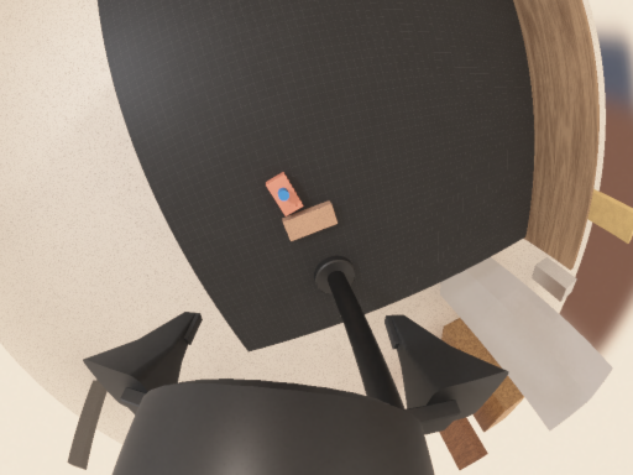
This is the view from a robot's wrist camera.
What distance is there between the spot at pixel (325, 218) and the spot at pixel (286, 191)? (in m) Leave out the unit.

0.099

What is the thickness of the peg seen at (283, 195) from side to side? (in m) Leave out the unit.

0.018

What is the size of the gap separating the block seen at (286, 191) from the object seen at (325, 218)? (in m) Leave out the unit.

0.010

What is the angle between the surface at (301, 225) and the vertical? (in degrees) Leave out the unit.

90

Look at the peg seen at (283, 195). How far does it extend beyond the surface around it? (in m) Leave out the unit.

0.020

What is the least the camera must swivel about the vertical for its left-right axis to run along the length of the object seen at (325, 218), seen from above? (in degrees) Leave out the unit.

18

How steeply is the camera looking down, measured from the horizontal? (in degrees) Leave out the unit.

61

